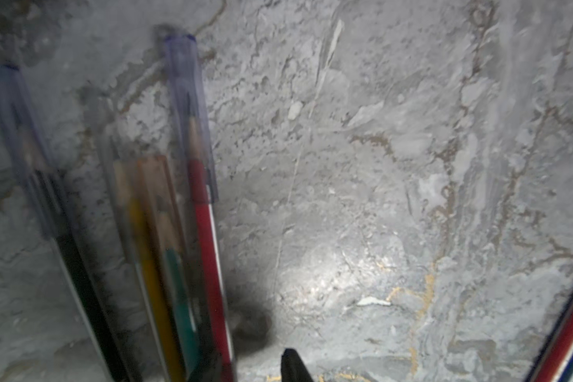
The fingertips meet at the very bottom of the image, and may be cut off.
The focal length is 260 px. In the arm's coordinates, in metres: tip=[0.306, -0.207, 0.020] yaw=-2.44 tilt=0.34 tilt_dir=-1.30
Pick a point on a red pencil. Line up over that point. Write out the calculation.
Red pencil: at (209, 262)
Where the gripper would land: (249, 347)
Gap right in the image ≈ -0.016 m
Gap up in the image ≈ 0.036 m
Image right, in the arm's axes = (cos(yaw), sin(yaw)) = (cos(-2.44), sin(-2.44)) = (-0.764, -0.645)
Image up, in the arm's axes = (-sin(yaw), cos(yaw)) = (0.645, -0.764)
Move = gap right × image right + gap up × image up = -0.016 × (-0.764, -0.645) + 0.036 × (0.645, -0.764) = (0.035, -0.017) m
Target = tip + move = (0.306, -0.207) + (0.035, -0.017) = (0.341, -0.224) m
Length of the move = √(0.035² + (-0.017)²) = 0.039 m
Lined up to begin with (within 0.02 m)? 0.039 ≥ 0.02, so no
